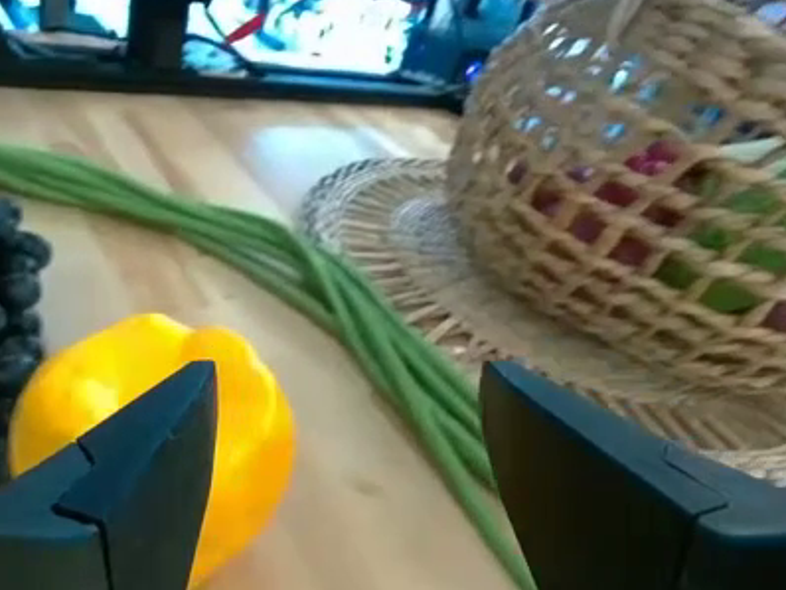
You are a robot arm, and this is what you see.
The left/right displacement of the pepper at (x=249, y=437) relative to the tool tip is 2.7 cm left.
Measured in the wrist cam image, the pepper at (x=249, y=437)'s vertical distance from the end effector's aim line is 4.3 cm down.
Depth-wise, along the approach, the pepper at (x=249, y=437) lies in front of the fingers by 5.5 cm.
